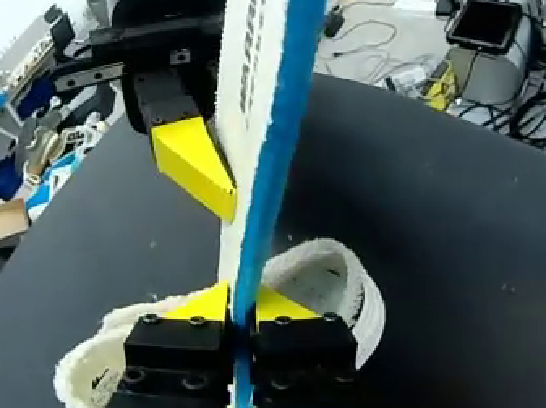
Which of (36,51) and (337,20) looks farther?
(36,51)

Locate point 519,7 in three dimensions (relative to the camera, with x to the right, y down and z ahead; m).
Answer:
(0.774, -0.555, 0.711)

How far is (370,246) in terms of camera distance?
8.76 inches

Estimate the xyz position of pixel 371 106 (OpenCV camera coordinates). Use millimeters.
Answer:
(87, -83, 282)

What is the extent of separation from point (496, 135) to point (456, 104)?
96.0 centimetres

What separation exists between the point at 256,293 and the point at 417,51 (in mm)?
1586

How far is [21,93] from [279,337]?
177.67 inches

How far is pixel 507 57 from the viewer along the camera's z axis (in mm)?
700

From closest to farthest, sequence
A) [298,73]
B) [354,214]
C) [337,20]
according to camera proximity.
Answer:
[298,73] → [354,214] → [337,20]

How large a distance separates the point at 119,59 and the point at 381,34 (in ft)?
5.576

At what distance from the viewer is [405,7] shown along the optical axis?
1535 millimetres

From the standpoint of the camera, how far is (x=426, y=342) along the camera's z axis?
174mm

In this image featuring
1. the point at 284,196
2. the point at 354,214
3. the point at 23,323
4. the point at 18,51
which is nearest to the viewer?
the point at 354,214

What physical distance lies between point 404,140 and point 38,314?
485 millimetres

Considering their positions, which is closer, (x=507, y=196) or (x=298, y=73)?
(x=298, y=73)

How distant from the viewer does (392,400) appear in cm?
16.6

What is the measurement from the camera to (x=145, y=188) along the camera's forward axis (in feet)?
1.269

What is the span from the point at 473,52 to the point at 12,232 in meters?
1.651

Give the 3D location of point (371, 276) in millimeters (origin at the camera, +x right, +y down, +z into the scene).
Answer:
(64, 47, 212)

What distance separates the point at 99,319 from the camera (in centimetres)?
31.0

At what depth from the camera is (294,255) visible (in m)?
0.194

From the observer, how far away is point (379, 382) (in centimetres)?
17.5

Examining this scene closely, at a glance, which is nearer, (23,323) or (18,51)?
(23,323)
